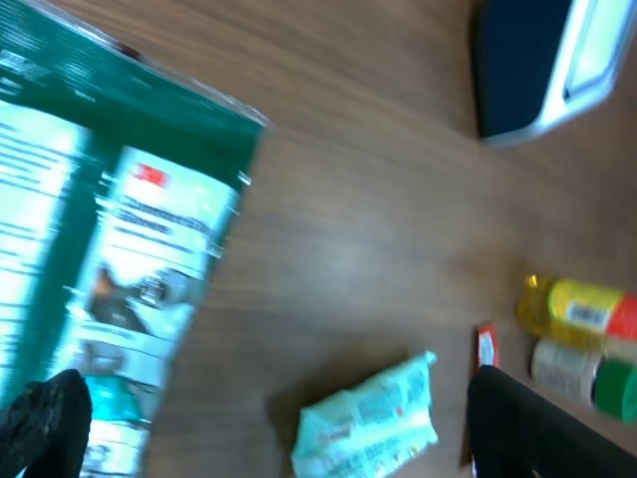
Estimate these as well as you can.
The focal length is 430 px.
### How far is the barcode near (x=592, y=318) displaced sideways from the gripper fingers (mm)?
right: 273 millimeters

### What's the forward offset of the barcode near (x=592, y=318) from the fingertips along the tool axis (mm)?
235 millimeters

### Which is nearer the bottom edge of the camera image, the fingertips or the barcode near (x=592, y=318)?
the fingertips

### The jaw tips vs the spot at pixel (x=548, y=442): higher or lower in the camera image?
higher

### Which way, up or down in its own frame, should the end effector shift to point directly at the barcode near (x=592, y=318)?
down

